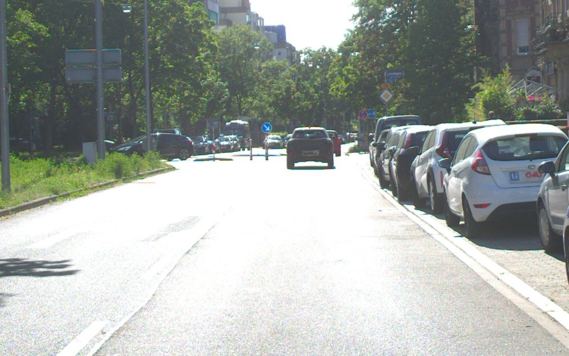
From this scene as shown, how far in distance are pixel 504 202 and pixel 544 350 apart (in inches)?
355

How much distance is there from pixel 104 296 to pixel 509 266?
15.5 ft

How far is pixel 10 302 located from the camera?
12884 millimetres

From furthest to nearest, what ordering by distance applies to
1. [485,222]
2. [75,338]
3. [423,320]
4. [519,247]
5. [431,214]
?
[431,214] > [485,222] > [519,247] > [423,320] > [75,338]

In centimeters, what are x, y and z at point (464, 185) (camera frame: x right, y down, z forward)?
(260, 10, 2142)

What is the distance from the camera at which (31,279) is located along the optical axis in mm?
14622

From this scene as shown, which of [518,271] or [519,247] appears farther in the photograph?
[519,247]

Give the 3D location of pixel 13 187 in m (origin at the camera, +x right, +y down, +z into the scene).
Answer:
(-5.41, 0.18, 29.74)

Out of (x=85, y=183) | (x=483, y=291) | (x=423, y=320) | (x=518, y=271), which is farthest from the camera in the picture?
(x=85, y=183)

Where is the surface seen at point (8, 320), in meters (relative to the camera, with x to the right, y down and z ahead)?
(-2.14, 1.10, 11.61)

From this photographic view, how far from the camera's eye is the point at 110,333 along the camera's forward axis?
10850 millimetres

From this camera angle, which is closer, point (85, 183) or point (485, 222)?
point (485, 222)

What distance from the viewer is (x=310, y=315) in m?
11.7

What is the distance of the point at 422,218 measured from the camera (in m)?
23.9

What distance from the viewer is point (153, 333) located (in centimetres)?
1098

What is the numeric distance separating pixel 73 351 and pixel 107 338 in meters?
0.65

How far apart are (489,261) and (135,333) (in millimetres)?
6535

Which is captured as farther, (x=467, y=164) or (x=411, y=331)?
(x=467, y=164)

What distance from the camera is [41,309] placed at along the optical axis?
40.4ft

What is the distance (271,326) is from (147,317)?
1.19m

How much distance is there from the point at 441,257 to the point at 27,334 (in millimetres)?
6933

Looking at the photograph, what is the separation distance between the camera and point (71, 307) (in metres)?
12.5

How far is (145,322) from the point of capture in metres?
11.4
